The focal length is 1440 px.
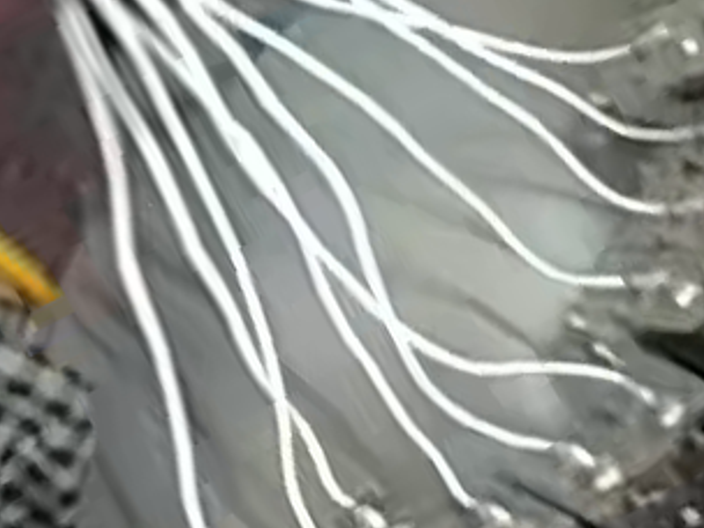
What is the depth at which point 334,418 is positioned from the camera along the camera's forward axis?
0.403 meters

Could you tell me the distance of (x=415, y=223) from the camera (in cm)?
42.1

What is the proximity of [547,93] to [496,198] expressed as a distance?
0.121 ft

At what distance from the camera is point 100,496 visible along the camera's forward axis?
39.3cm

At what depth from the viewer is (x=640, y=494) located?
0.339 metres

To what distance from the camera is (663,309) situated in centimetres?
37.2

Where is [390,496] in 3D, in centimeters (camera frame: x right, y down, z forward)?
(1.1, 6.5, 39.7)

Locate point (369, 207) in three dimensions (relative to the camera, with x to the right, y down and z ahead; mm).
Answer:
(5, -16, 422)

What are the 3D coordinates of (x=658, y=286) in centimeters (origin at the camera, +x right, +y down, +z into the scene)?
(8.1, 0.6, 37.3)

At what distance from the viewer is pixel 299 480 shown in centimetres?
37.3

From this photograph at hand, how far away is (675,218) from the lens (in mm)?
383

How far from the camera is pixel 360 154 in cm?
42.0

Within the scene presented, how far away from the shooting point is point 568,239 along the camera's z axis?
417 mm
